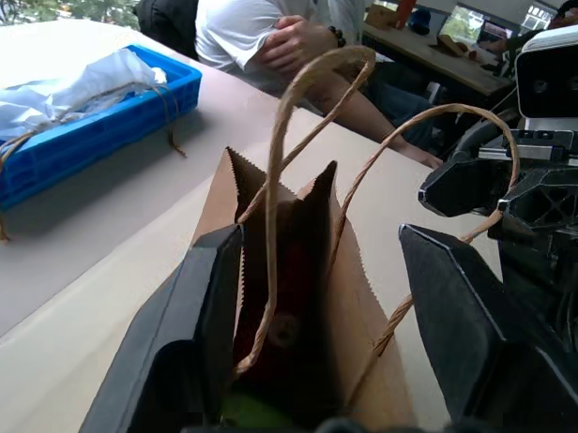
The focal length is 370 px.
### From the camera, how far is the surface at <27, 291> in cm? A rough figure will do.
28

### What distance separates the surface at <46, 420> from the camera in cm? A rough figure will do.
22

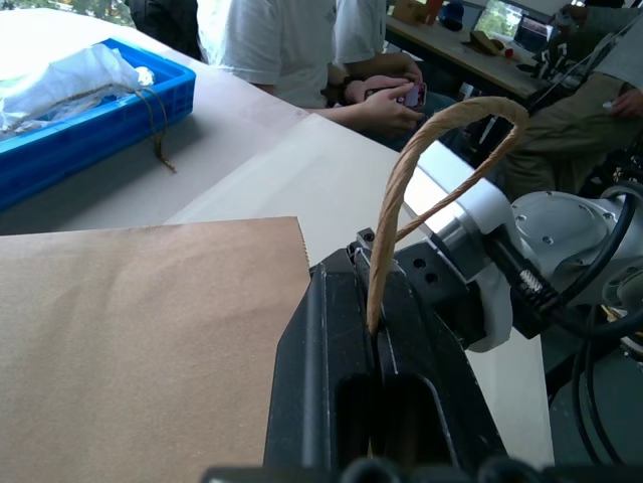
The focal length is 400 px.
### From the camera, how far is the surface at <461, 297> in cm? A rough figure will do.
16

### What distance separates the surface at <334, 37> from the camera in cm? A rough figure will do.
94

